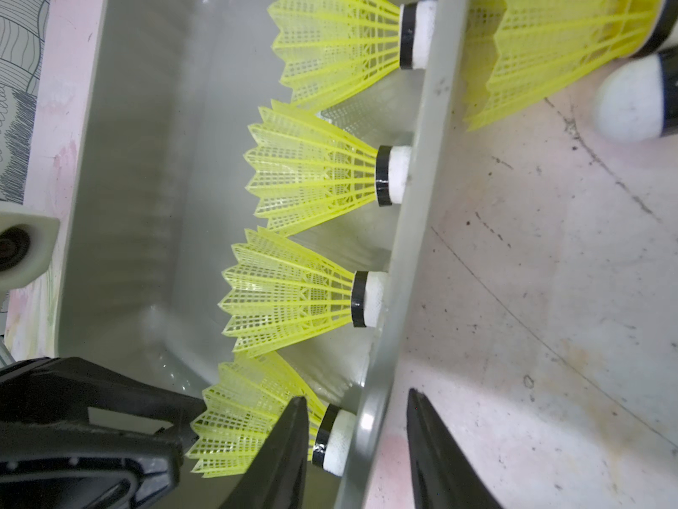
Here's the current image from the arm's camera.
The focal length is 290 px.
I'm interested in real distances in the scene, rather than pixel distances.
spatial distance point (557, 437) to point (625, 158): 10.8 centimetres
which nearer point (182, 120) vs point (557, 437): point (557, 437)
measured depth of point (536, 369): 11.8 centimetres
point (106, 155) distance from lens: 22.3 centimetres
